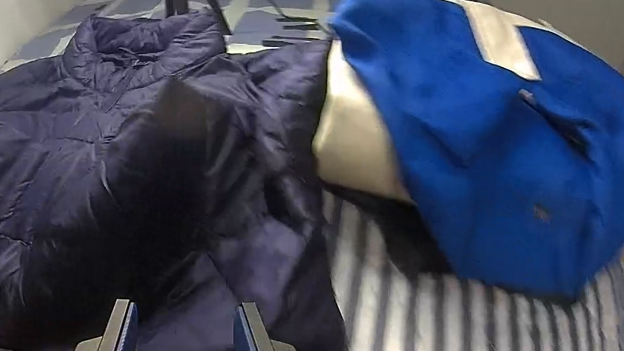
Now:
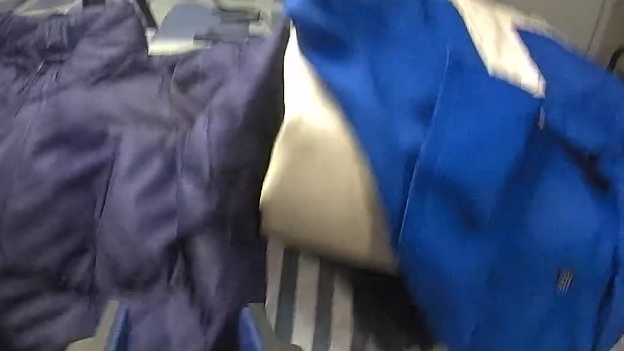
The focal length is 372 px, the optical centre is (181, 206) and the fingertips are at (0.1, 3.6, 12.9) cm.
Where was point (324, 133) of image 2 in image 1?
[356, 106]
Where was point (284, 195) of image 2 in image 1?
[330, 149]
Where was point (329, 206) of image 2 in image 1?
[360, 156]
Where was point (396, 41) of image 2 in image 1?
[410, 42]
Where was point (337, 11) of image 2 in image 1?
[366, 23]
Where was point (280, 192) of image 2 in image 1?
[327, 147]
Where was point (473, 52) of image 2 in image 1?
[474, 47]
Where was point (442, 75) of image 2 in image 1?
[444, 66]
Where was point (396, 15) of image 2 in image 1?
[412, 24]
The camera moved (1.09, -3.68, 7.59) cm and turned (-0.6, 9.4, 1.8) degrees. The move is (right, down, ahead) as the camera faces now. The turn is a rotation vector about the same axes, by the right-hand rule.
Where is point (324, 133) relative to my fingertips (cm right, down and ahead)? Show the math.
Same point in image 1: (356, 106)
Lens distortion: too large to triangulate
Depth by eye ≈ 15.8 cm
Right of the camera ≈ 6.5 cm
Down from the camera ≈ -3.3 cm
From the fingertips = (right, down, depth) - fingertips = (6.5, -3.3, 15.8) - (0.1, 3.6, 12.9) = (6.4, -6.9, 2.9) cm
Between the fingers? no
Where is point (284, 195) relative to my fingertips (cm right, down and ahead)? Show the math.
Same point in image 1: (330, 149)
Lens distortion: too large to triangulate
Depth by eye ≈ 17.5 cm
Right of the camera ≈ 5.0 cm
Down from the camera ≈ -0.5 cm
From the fingertips = (right, down, depth) - fingertips = (5.0, -0.5, 17.5) - (0.1, 3.6, 12.9) = (4.9, -4.1, 4.6) cm
Between the fingers? no
